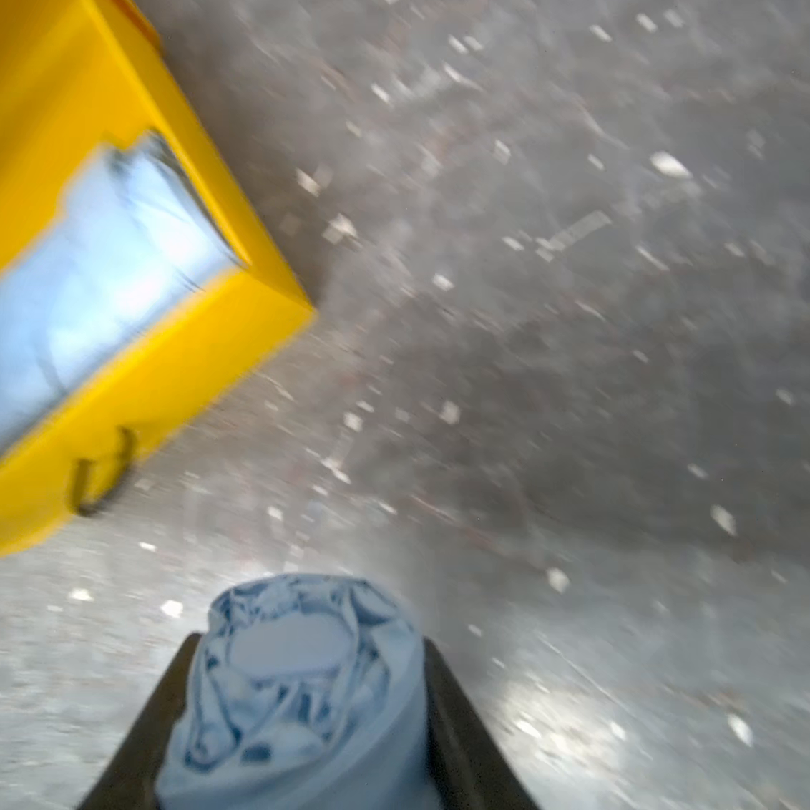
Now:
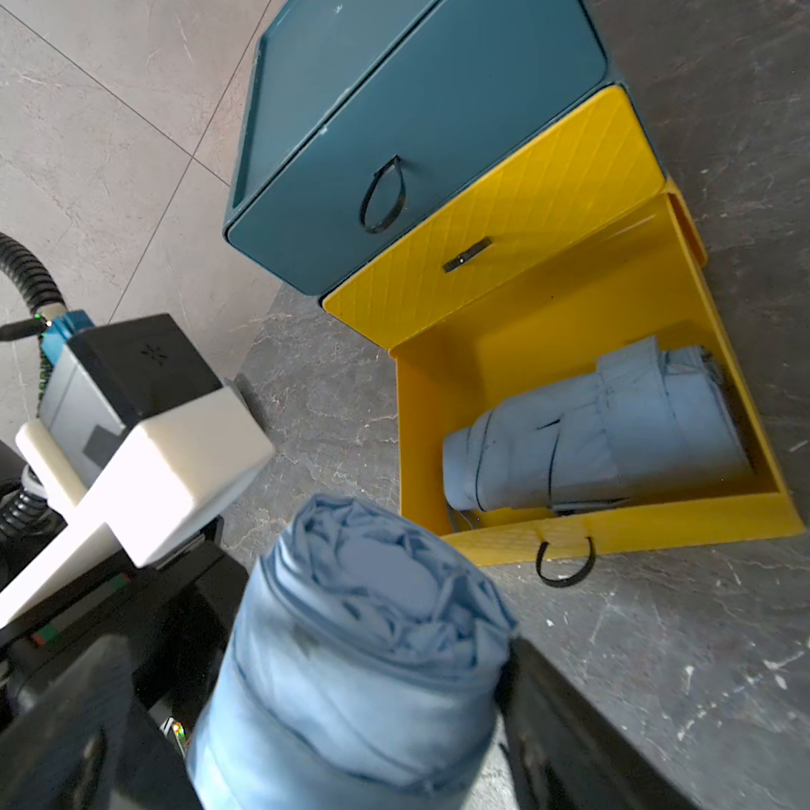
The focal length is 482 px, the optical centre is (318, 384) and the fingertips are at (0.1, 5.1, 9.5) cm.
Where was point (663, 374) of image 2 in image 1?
[119, 176]
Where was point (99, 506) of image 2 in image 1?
out of view
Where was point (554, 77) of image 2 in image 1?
out of view
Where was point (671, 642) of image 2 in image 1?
[253, 494]
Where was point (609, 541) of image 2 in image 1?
[155, 417]
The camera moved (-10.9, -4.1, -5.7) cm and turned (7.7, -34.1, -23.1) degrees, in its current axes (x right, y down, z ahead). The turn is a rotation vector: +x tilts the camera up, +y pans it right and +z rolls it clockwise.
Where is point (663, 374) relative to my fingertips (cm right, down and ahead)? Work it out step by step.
Same point in image 1: (119, 176)
Lens distortion: small
With the camera's turn undone = (119, 176) rotated by (-7.7, 34.1, 23.1) degrees = (492, 251)
Parallax in x = 492 − 663 = -171 px
Pixels from centre = 492 − 318 = 174 px
Depth = (focal length × move right − pixels from centre × move ahead) / parallax = (482 × (-10.9) − 174 × (-5.7)) / (-171) = (-5253.8 − (-991.8)) / (-171) = -4262 / (-171) = 24.9 cm
Right of the camera = (x − centre x) × depth / focal length = (663 − 318) × 24.9 / 482 = 17.8 cm
Down from the camera = (y − centre y) × depth / focal length = (374 − 384) × 24.9 / 482 = -0.5 cm
Offset = (right, down, depth) − fingertips = (17.8, -0.5, 24.9) − (0.1, 5.1, 9.5) = (17.7, -5.6, 15.4) cm
Between the fingers? no
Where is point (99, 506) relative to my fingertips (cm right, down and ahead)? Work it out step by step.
Same point in image 1: out of view, so can't triangulate
Estimated depth ≈ 10.6 cm
Right of the camera ≈ -4.8 cm
Down from the camera ≈ 2.5 cm
Offset = (right, down, depth) − fingertips = (-4.8, 2.5, 10.6) − (0.1, 5.1, 9.5) = (-4.9, -2.6, 1.1) cm
Between the fingers? no
